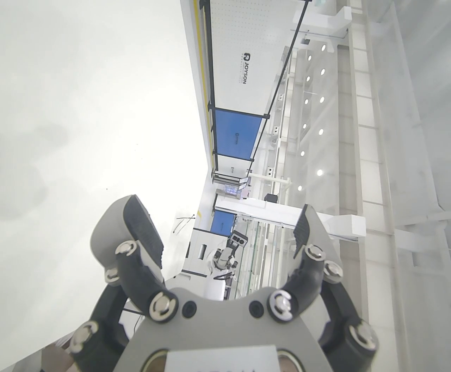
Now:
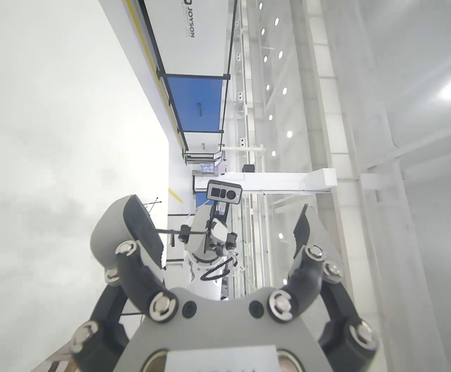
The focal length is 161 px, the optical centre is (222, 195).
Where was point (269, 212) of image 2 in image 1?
[284, 247]
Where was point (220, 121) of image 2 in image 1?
[253, 150]
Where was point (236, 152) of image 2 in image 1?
[261, 180]
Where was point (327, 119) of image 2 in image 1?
[362, 167]
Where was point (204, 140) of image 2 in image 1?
[234, 164]
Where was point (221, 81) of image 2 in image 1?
[261, 119]
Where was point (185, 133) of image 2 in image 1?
[219, 155]
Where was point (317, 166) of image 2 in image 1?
[345, 210]
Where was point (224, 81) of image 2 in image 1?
[263, 119]
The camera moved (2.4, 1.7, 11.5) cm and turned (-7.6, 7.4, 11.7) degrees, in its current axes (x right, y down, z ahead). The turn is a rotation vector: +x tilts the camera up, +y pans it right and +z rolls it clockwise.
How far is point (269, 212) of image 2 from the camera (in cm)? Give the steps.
Same point in image 1: (284, 247)
Lens distortion: small
Without the rotation = (284, 247) rotated by (7.6, -7.4, -11.7) degrees = (266, 212)
Disparity in x = 266 - 269 = -3 px, too small to triangulate
Depth ≈ 489.5 cm
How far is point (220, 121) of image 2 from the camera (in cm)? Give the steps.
Same point in image 1: (253, 150)
Lens distortion: small
Without the rotation = (253, 150) rotated by (7.6, -7.4, -11.7) degrees = (221, 123)
Disparity in y = 123 - 121 = 2 px, too small to triangulate
Depth ≈ 311.4 cm
